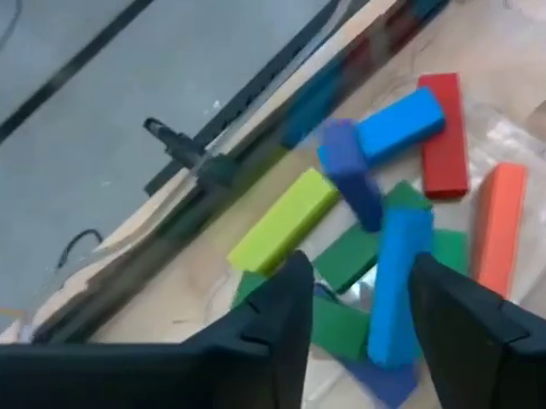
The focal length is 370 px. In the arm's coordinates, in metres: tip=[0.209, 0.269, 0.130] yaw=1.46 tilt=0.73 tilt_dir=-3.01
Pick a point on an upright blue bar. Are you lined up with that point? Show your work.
Upright blue bar: at (396, 283)
Going straight down, the gripper lands at: (380, 300)
Offset right in the picture ≈ 0.009 m
Offset up in the picture ≈ 0.007 m
Picture right, in the arm's axes = (cos(yaw), sin(yaw)) = (cos(1.46), sin(1.46)) = (0.111, 0.994)
Picture up, in the arm's axes = (-sin(yaw), cos(yaw)) = (-0.994, 0.111)
Move = offset right × picture right + offset up × picture up = 0.009 × (0.111, 0.994) + 0.007 × (-0.994, 0.111) = (-0.006, 0.010) m
Goal = tip + move = (0.209, 0.269) + (-0.006, 0.010) = (0.203, 0.279) m
Length of the move = √((-0.006)² + 0.010²) = 0.012 m
Lined up (within 0.02 m)? 0.012 < 0.02, so yes
